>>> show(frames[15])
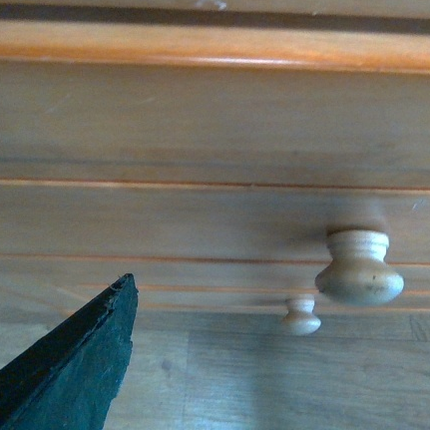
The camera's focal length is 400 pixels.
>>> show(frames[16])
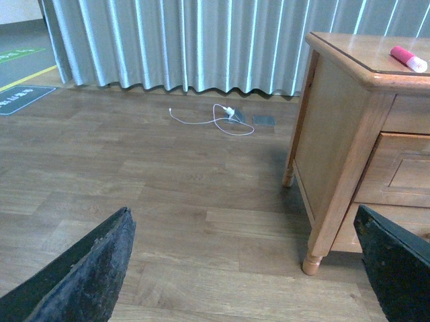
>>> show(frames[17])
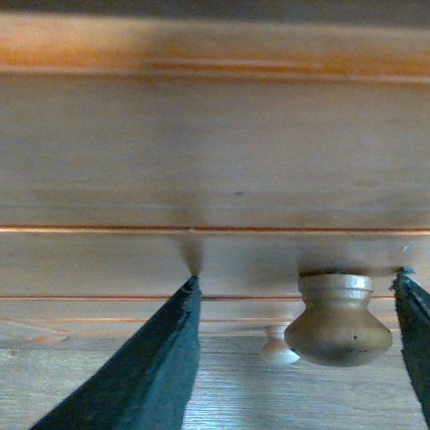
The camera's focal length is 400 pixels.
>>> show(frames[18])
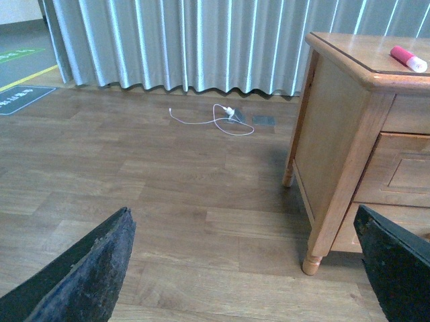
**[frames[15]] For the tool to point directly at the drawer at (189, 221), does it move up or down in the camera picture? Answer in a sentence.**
To be aimed dead at the drawer at (189, 221), I should move in my camera view up.

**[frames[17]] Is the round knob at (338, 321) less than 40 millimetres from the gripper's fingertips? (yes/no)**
yes

